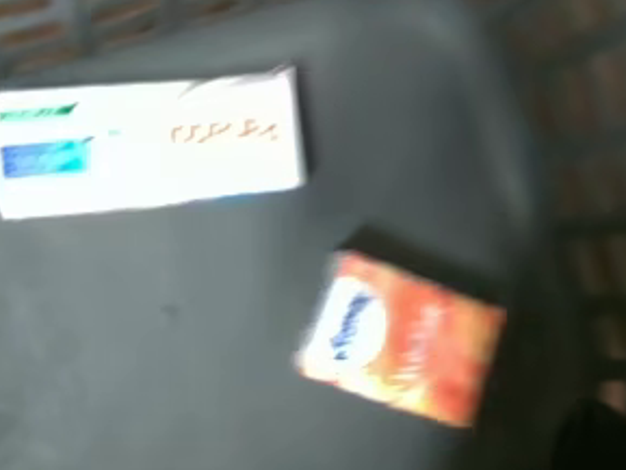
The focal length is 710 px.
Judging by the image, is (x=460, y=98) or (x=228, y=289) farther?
(x=460, y=98)

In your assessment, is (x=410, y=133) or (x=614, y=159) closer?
(x=614, y=159)

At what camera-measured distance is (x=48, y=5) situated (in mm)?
230

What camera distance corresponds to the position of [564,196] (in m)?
0.321

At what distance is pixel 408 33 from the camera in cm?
32.8

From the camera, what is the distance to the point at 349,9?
32.0 cm

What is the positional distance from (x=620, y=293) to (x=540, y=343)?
44 mm

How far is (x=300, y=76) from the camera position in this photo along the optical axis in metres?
0.315

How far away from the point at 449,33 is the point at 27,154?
199 millimetres

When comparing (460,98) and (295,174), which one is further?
(460,98)

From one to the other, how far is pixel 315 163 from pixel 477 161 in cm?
7.7

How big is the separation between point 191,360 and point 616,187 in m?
0.187

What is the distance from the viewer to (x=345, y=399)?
314mm

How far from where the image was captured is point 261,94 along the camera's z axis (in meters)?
0.301

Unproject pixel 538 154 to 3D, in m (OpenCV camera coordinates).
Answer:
(0.100, -0.037, 0.328)

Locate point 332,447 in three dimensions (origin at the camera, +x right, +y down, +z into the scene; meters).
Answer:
(0.007, 0.091, 0.312)

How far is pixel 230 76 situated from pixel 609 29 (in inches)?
5.91

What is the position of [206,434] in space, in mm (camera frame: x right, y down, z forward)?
(-46, 84, 301)

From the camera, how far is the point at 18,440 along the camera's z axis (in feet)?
0.937

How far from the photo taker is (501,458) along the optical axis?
1.067 ft
